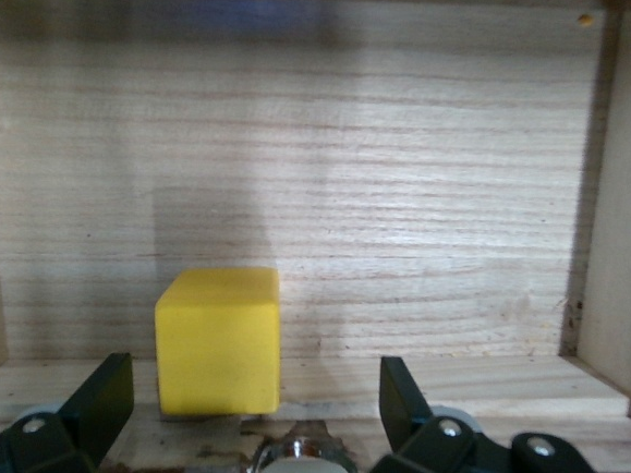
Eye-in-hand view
Within 0.8 centimeters, is the end effector aimed at the block @ [218, 340]?
Answer:
No.
Tell me the distance between the camera and the block @ [218, 340]. A rough figure will do.
Answer:
About 16 centimeters.
